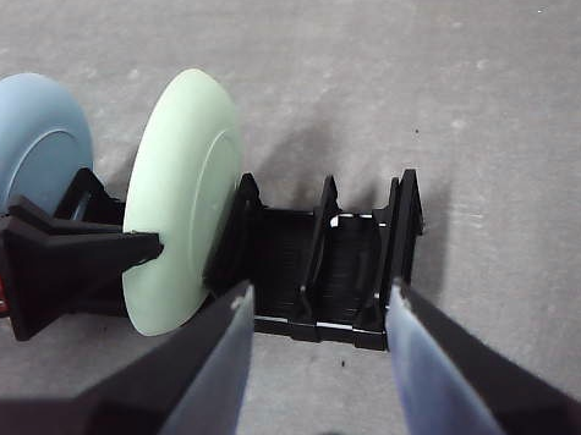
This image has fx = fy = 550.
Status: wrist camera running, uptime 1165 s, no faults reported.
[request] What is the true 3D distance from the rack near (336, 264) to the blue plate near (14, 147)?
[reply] 10.4 in
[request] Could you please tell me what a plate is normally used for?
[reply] A plate is normally used for serving and eating food.
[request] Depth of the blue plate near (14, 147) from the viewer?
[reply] 16.2 in
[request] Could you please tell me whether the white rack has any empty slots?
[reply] Yes, but the rack is black.
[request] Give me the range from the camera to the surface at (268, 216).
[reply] 19.9 in
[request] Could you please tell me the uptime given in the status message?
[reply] The reported uptime is 1165 s.
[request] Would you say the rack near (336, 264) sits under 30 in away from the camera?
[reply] Yes
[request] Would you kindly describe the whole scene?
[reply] A black slotted rack sits on a grey surface, with a pale green plate and a blue plate standing upright toward the left. The slots on the right are empty. Blurry gripper fingers are visible along the bottom edge.
